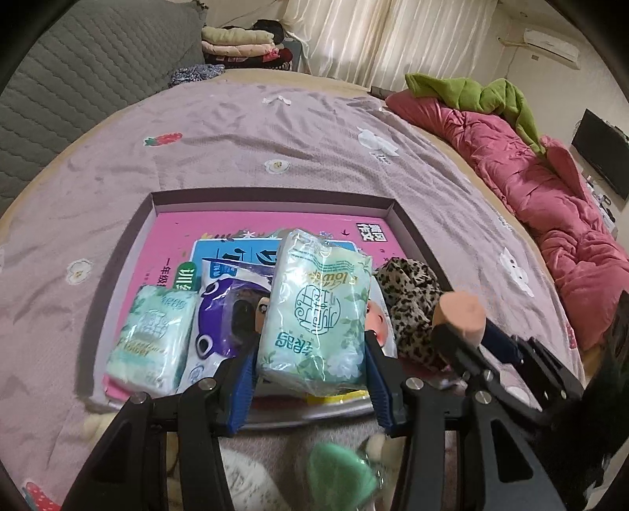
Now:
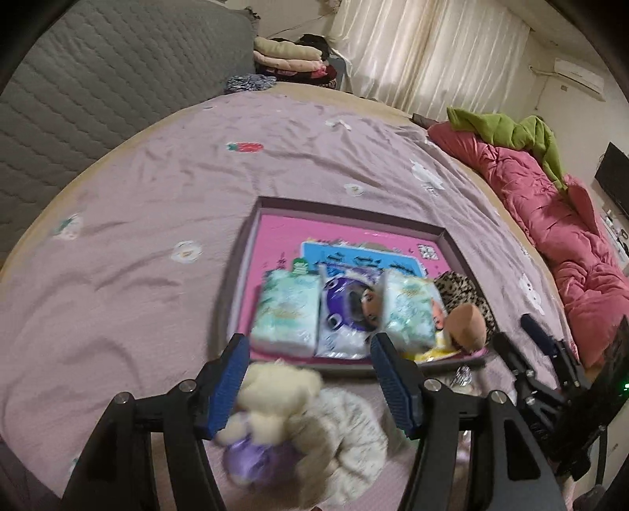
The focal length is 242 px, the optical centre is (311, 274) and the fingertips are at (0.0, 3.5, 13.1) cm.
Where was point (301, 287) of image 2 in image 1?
[168, 308]
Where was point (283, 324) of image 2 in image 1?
[134, 361]
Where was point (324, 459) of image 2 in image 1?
out of view
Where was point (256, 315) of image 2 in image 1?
[113, 347]
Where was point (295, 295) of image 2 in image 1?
[157, 320]
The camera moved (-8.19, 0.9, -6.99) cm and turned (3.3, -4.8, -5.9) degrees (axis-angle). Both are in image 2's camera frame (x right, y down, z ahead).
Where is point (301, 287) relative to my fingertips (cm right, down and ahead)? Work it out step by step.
Same point in image 1: (168, 308)
Lens distortion: too large to triangulate
Depth by eye ~ 21.8 cm
Right of the camera = (x - centre x) * depth / focal length = (301 - 311) * 21.8 / 242 = -0.9 cm
Down from the camera = (y - centre y) * depth / focal length = (287 - 274) * 21.8 / 242 = 1.2 cm
From the fingertips = (right, down, depth) - fingertips = (-0.9, 1.2, 21.8) - (0.0, 3.5, 13.1) = (-0.9, -2.3, 8.7) cm
Between the fingers? no
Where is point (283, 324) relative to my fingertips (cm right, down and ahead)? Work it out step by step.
Same point in image 1: (134, 361)
Lens distortion: too large to triangulate
Depth by eye ~ 19.0 cm
Right of the camera = (x - centre x) * depth / focal length = (283 - 311) * 19.0 / 242 = -2.2 cm
Down from the camera = (y - centre y) * depth / focal length = (324 - 274) * 19.0 / 242 = 3.9 cm
From the fingertips = (right, down, depth) - fingertips = (-2.2, 3.9, 19.0) - (0.0, 3.5, 13.1) = (-2.2, 0.4, 5.9) cm
Between the fingers? no
